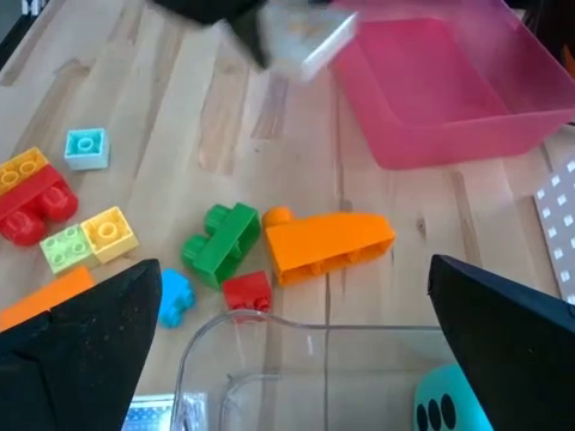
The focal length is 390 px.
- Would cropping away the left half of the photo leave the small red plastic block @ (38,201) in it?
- no
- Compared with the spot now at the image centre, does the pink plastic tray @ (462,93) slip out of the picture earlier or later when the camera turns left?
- earlier
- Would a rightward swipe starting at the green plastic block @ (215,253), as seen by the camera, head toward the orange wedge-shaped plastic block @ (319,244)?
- yes
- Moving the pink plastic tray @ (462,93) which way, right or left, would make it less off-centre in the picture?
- left
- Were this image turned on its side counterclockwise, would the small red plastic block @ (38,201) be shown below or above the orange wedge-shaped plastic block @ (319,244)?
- below
